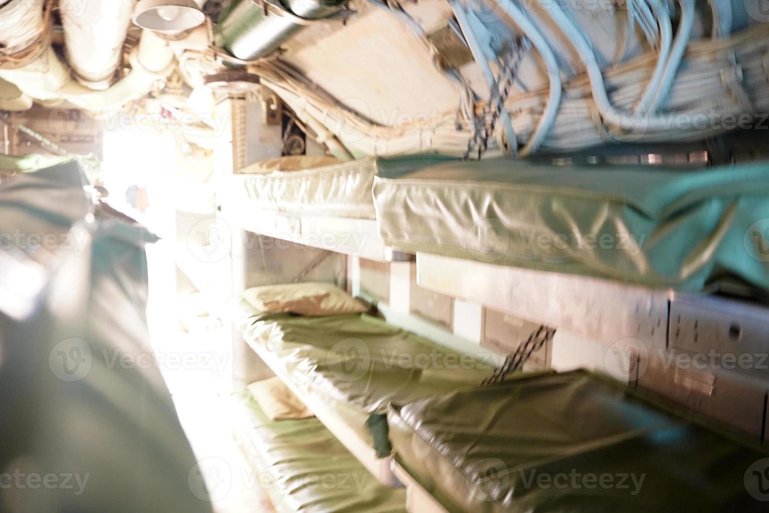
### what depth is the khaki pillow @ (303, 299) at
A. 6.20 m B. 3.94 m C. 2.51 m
C

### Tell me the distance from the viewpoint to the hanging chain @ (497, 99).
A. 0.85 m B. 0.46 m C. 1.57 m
C

